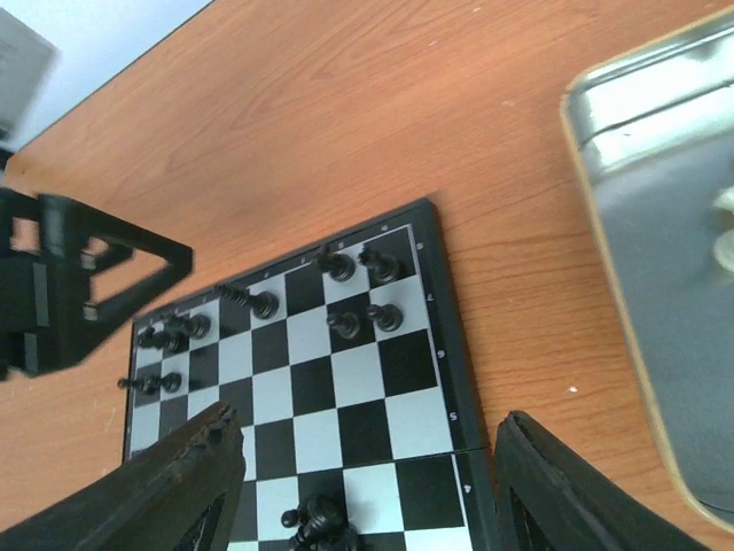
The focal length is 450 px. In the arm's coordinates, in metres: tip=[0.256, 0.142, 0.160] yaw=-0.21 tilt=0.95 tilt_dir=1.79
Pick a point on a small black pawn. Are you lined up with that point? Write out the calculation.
Small black pawn: at (385, 316)
Spot straight below the gripper: (531, 431)
Gap right in the picture ≈ -0.066 m
Gap up in the picture ≈ 0.062 m
Picture right, in the arm's axes = (cos(yaw), sin(yaw)) = (cos(-0.21), sin(-0.21)) = (0.978, -0.208)
Picture up, in the arm's axes = (-sin(yaw), cos(yaw)) = (0.208, 0.978)
Move = gap right * picture right + gap up * picture up = -0.066 * (0.978, -0.208) + 0.062 * (0.208, 0.978) = (-0.052, 0.074) m
Target = tip + move = (0.256, 0.142) + (-0.052, 0.074) = (0.204, 0.216) m
Distance to move = sqrt((-0.052)^2 + 0.074^2) = 0.090 m
Lined up (within 0.02 m)? 0.090 >= 0.02, so no
